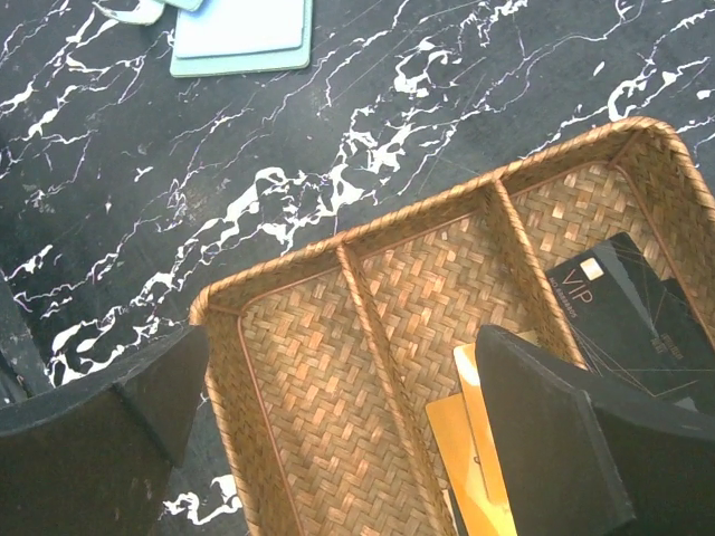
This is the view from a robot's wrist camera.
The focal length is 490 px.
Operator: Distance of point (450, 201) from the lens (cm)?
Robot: 24.9 cm.
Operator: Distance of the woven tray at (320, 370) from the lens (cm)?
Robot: 29.3 cm.
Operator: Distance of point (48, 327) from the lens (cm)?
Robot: 33.5 cm.
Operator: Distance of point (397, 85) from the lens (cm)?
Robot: 32.1 cm.
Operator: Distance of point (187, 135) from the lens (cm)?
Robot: 34.3 cm.
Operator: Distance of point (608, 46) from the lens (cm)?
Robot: 30.1 cm.
